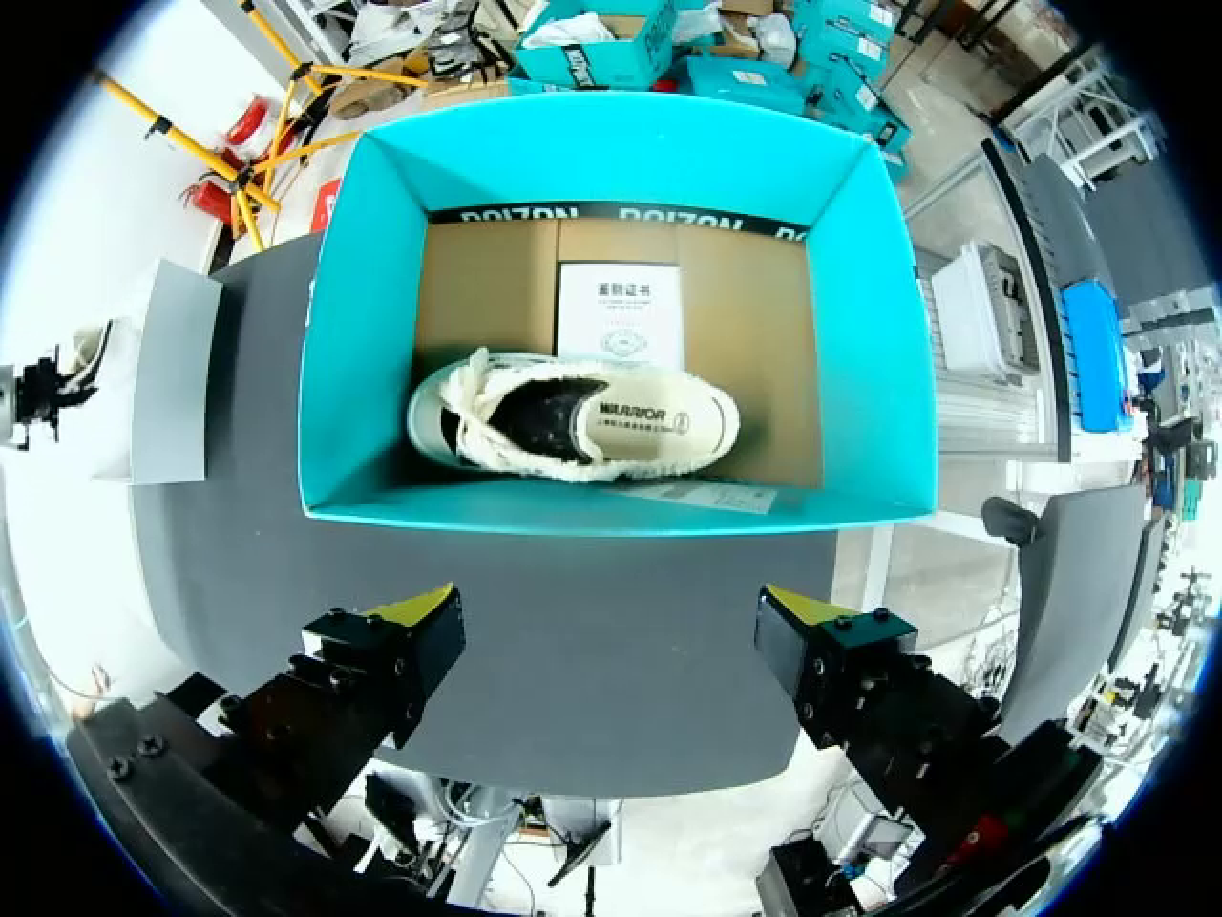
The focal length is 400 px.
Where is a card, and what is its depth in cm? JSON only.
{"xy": [615, 314], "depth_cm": 34.5}
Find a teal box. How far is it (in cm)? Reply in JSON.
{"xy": [361, 346], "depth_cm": 25.3}
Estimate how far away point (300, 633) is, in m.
0.349
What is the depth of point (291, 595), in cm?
34.7
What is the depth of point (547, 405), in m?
0.271
